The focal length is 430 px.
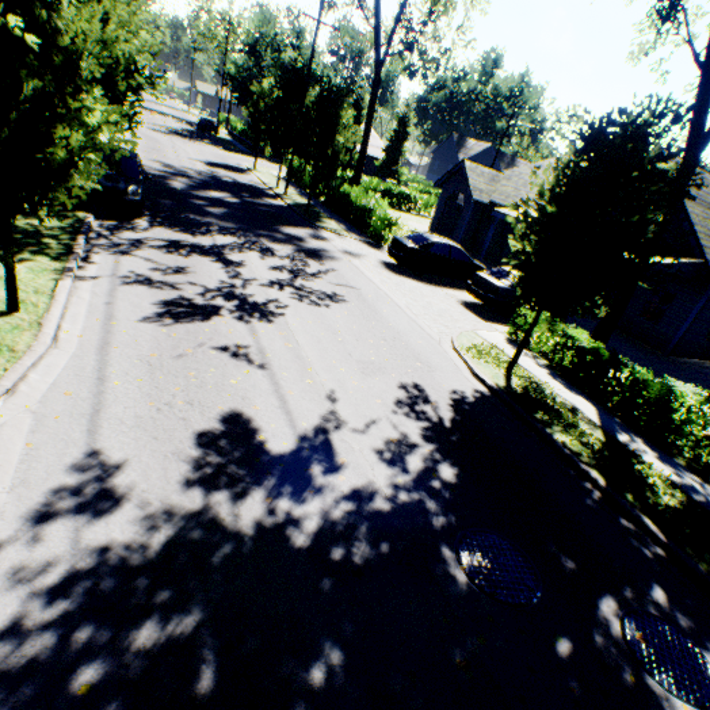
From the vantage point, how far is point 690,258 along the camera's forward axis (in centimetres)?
1820

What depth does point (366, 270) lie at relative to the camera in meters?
17.2

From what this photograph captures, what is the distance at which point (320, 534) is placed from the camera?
5044mm

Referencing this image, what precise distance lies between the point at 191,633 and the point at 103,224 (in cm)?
1282

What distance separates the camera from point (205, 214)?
1778 centimetres

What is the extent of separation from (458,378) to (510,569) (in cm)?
552

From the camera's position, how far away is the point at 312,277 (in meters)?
14.3

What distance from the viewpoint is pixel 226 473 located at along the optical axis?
18.1ft

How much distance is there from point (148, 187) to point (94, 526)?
1842cm

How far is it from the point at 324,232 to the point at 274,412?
53.1ft

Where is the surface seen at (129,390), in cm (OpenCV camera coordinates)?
(-335, 55, 646)

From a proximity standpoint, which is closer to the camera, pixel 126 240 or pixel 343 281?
pixel 126 240

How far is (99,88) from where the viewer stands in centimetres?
735

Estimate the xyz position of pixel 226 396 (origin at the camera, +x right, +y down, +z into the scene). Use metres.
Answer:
(-2.08, 0.69, 7.04)

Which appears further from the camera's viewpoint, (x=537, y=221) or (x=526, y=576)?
(x=537, y=221)

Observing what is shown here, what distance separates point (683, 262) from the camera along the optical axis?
17.5 meters

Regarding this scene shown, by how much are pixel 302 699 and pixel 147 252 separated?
11485 mm

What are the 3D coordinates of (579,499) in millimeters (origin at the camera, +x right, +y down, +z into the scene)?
(3861, 2494, 7277)

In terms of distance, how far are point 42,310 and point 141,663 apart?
6.48m

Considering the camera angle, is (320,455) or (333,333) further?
(333,333)

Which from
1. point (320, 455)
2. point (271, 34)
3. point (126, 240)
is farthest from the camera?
point (271, 34)

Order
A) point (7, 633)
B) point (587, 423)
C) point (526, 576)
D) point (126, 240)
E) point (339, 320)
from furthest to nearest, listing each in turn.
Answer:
point (126, 240), point (339, 320), point (587, 423), point (526, 576), point (7, 633)

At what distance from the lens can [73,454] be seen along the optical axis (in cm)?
510
